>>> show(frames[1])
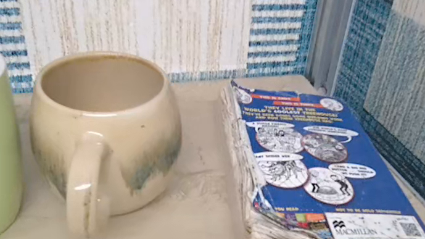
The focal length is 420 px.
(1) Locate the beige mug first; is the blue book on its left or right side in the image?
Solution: Right
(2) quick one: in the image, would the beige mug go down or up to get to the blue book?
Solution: Down
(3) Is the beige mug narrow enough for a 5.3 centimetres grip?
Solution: Nope
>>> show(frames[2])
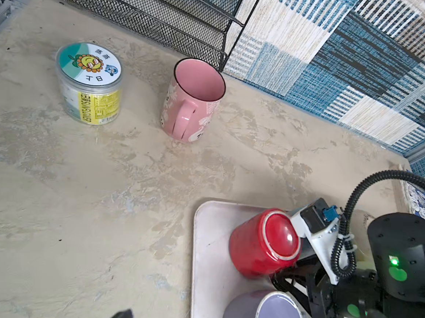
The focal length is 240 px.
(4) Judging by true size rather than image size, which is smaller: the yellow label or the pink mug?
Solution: The yellow label
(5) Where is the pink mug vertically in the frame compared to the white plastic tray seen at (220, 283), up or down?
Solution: Up
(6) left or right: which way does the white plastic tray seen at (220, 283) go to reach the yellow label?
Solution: Left
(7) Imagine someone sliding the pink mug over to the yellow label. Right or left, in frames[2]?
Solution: Left
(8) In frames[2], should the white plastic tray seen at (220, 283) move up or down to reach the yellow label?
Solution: Up
